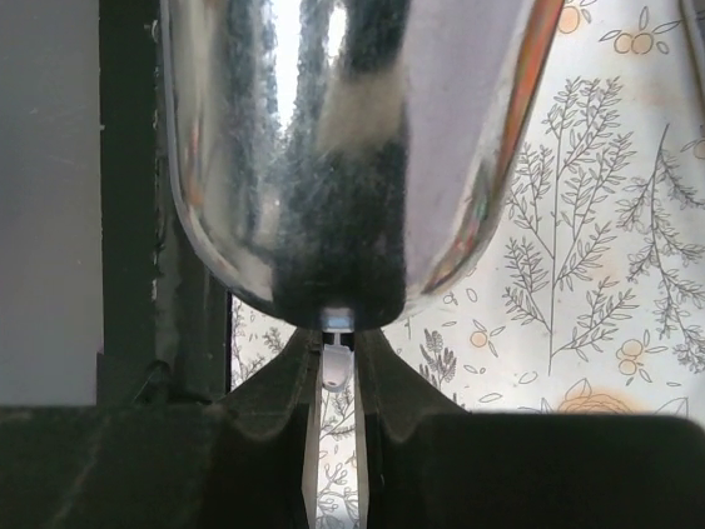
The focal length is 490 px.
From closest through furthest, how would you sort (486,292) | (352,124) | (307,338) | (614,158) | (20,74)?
(352,124), (307,338), (614,158), (486,292), (20,74)

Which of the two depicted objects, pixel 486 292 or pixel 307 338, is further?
pixel 486 292

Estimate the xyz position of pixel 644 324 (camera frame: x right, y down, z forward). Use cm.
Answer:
(14.8, 3.0, 25.0)

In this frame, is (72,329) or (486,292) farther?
(72,329)

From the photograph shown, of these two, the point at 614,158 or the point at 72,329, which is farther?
the point at 72,329

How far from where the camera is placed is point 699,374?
0.799ft

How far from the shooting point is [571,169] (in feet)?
0.830

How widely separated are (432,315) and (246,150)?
0.239 metres

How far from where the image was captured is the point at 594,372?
0.857 feet

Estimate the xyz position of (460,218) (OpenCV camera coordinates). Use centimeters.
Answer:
(1.5, -0.6, 6.9)

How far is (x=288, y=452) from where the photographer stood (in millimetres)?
45

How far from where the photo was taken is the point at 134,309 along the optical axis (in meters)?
0.377

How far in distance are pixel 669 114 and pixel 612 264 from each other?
76 millimetres

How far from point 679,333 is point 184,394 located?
0.322 meters

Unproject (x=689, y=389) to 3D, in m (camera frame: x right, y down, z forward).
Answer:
(0.168, 0.063, 0.246)

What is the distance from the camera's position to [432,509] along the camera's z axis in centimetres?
3.1

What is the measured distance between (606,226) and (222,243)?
0.232m

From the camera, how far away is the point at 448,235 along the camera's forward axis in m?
0.070

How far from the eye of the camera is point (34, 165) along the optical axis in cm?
40.2

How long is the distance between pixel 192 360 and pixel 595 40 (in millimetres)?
325

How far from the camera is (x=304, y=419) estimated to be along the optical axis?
0.072m

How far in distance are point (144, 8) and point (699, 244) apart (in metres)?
0.370

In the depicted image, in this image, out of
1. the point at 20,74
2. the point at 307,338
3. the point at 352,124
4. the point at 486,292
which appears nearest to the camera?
the point at 352,124
